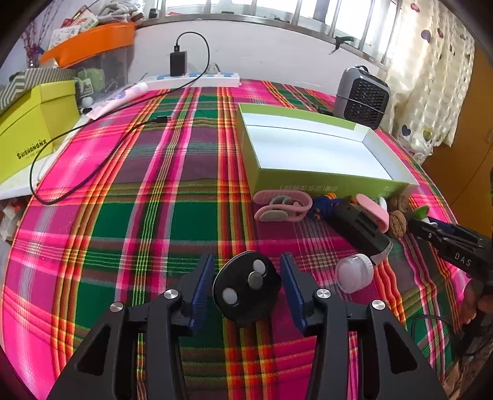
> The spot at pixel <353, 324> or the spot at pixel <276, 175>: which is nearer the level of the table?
The spot at pixel <276, 175>.
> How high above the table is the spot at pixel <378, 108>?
7.1 centimetres.
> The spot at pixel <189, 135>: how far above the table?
0.0 centimetres.
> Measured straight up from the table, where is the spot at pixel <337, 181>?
3.0 centimetres.
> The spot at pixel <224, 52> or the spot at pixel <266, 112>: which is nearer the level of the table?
The spot at pixel <266, 112>.
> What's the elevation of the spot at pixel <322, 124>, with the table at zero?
1.9 centimetres.
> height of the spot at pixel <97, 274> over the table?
0.0 centimetres.
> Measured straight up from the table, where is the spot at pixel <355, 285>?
1.8 centimetres.
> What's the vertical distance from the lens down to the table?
12.5 centimetres.
